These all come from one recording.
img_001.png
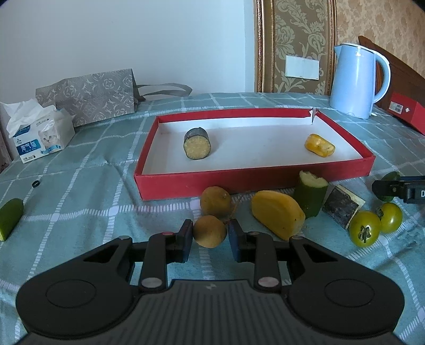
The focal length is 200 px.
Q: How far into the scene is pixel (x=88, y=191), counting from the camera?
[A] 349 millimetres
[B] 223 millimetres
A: B
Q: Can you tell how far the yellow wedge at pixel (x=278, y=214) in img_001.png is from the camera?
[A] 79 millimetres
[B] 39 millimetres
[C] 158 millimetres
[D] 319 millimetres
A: C
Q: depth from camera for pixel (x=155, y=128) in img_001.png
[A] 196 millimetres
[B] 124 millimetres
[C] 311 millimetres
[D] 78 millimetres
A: C
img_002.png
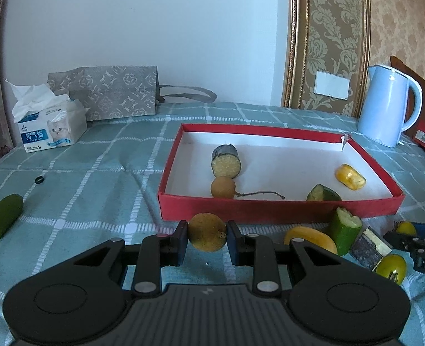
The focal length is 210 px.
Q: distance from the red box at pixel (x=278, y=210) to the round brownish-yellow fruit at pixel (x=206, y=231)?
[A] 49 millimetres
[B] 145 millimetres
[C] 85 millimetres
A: C
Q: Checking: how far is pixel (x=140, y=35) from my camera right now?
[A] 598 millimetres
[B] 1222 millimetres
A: A
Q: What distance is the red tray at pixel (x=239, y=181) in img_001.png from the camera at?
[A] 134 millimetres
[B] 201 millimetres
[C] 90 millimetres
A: B
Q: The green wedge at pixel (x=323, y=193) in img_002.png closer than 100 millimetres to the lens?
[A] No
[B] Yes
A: A
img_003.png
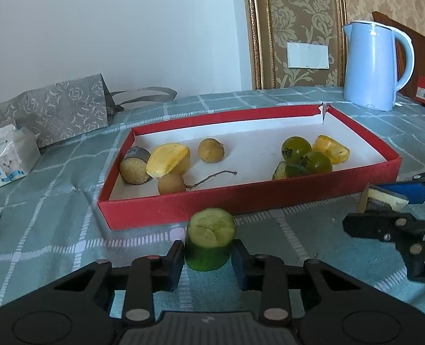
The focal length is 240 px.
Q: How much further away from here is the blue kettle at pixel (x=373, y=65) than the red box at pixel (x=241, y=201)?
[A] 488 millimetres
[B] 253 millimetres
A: B
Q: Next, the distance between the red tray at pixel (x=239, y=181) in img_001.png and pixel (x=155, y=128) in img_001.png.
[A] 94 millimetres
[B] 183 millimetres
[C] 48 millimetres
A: B
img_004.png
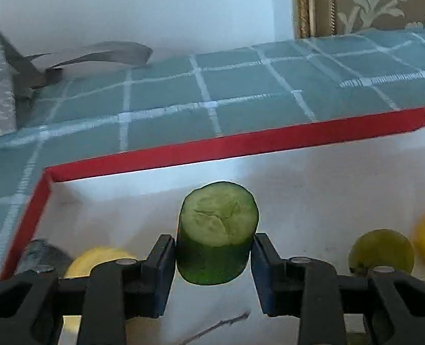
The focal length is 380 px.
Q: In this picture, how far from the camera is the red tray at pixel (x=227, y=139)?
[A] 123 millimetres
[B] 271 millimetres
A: B
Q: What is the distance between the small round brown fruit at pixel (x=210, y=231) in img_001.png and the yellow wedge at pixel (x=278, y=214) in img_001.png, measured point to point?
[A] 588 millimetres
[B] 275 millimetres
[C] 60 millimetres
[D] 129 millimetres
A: C
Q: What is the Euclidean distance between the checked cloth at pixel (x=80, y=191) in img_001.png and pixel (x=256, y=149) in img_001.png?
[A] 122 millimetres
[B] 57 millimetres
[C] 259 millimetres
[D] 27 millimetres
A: C
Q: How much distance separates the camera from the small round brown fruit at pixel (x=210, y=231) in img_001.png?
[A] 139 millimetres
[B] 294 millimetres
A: A
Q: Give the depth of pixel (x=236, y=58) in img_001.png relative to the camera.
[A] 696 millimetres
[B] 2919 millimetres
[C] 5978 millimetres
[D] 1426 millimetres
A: A
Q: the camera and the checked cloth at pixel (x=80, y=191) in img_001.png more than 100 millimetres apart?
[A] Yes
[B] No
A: A
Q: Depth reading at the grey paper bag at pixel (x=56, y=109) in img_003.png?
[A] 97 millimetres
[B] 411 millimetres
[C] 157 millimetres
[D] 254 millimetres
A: B
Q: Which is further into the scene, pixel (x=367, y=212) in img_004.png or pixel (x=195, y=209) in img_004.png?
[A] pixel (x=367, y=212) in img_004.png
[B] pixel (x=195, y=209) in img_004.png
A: A
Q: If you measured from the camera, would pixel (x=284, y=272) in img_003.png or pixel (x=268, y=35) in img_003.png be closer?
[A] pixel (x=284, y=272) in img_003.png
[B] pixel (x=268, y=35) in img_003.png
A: A
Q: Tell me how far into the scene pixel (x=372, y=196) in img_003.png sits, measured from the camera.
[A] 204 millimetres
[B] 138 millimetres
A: B
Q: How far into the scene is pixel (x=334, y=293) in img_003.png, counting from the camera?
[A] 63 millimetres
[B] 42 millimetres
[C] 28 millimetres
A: A
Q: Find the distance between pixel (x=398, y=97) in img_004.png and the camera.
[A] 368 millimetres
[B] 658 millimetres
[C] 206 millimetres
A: A
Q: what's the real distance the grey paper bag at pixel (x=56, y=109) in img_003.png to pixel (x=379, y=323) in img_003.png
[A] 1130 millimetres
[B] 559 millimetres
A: B
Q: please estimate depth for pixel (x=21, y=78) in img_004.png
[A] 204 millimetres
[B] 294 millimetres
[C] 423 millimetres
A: C
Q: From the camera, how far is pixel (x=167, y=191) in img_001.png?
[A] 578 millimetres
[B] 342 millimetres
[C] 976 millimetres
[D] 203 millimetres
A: D
